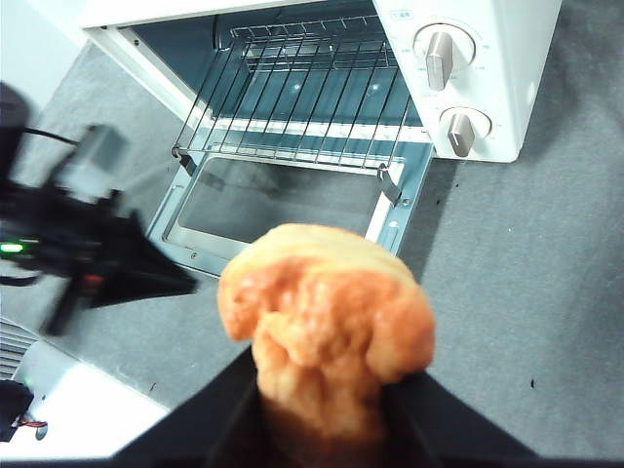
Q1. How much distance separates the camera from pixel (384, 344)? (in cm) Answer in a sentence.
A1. I'd say 8.0 centimetres.

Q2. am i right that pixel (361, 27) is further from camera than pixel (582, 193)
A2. yes

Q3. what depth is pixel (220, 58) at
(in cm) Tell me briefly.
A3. 50.6 centimetres, roughly.

